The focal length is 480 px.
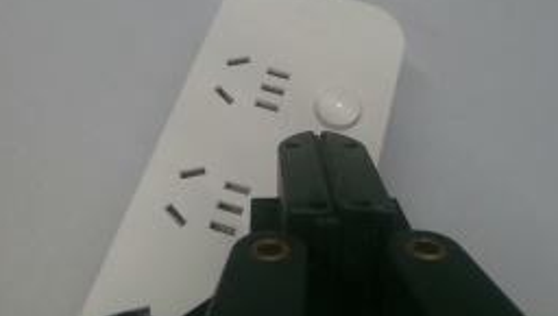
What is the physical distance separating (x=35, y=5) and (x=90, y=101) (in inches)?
2.20

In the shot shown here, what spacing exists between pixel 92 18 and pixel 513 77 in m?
0.180

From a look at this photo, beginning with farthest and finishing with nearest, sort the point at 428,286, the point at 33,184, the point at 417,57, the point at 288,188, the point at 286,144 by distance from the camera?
the point at 417,57 > the point at 33,184 > the point at 286,144 > the point at 288,188 > the point at 428,286

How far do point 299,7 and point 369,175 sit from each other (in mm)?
98

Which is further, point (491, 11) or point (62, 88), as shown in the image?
point (491, 11)

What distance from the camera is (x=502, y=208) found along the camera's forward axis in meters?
0.178

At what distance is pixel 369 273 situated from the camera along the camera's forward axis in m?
0.078

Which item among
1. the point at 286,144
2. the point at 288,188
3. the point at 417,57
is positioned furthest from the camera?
the point at 417,57

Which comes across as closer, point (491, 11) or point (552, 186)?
point (552, 186)

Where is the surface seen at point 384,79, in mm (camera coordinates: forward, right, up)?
(158, 35, 26)

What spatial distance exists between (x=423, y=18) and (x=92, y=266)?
168 millimetres

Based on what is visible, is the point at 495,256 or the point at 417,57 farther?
the point at 417,57

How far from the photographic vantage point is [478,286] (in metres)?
0.064

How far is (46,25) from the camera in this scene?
0.642 ft

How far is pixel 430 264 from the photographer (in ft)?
0.226

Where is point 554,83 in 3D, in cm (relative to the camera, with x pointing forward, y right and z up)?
(20.1, 11.6, 3.1)

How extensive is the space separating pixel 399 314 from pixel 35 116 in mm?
161

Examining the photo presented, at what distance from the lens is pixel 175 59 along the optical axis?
19.3 cm

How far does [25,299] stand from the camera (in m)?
0.154

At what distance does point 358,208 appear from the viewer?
0.077m

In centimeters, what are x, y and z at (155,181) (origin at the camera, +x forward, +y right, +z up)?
(14.0, -3.7, -0.7)

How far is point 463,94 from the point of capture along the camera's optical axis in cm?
19.6
